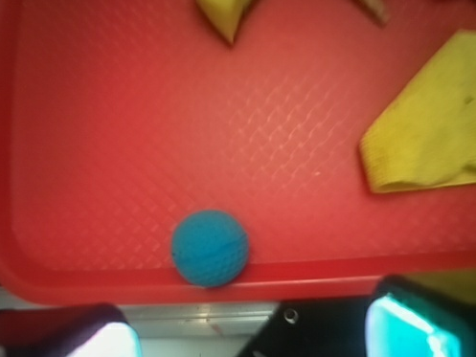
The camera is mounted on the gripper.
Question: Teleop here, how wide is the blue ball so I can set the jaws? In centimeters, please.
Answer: 3.7 centimeters

